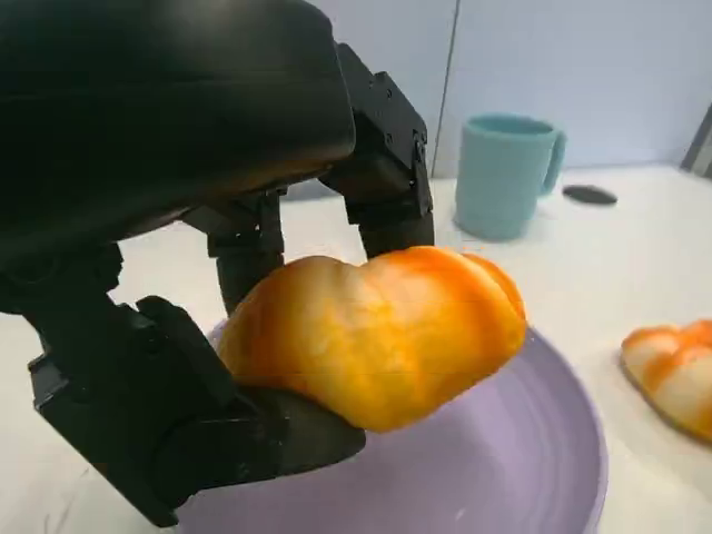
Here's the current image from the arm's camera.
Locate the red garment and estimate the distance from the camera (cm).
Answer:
I don't see any red garment in this image.
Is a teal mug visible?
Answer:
Yes
